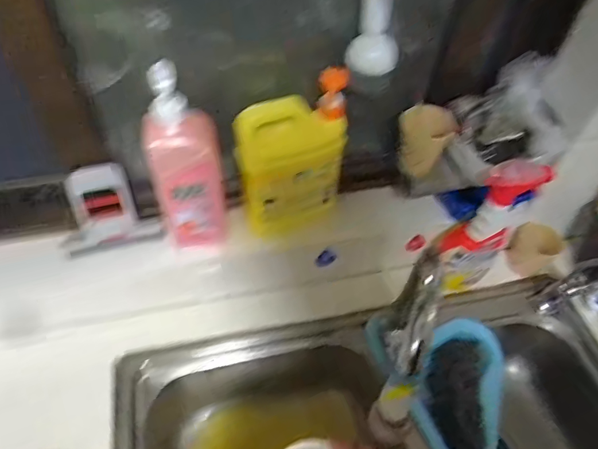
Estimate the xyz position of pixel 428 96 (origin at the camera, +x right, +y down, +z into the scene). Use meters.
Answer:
(0.205, -0.203, 0.711)

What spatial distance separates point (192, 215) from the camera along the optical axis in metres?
0.630

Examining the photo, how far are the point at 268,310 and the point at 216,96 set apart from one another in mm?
414

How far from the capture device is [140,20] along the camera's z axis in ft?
1.908

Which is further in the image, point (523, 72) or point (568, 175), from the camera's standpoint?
point (568, 175)

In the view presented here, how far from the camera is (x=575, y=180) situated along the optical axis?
2.833 ft

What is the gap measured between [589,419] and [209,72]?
0.809m

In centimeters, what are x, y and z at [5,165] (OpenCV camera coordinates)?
(-47.3, -9.5, 72.3)

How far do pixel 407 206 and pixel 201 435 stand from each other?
0.528 m

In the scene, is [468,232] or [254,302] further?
[254,302]

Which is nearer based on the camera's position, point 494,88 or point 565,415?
point 494,88

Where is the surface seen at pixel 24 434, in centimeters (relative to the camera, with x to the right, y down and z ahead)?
(-45.6, 34.8, 74.5)

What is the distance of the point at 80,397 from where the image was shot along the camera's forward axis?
2.605 ft

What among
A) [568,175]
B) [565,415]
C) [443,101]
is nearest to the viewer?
[443,101]

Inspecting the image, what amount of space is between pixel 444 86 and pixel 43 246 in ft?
2.359

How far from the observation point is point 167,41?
60.5cm

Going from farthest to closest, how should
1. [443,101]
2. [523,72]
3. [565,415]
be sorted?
[565,415]
[443,101]
[523,72]

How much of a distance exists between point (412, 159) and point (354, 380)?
0.362 meters

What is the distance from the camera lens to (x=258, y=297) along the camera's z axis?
0.858 metres

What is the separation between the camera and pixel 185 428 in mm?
770

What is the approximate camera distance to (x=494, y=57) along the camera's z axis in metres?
0.649

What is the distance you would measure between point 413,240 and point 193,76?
42.9 cm

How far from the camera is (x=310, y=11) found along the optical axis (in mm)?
539
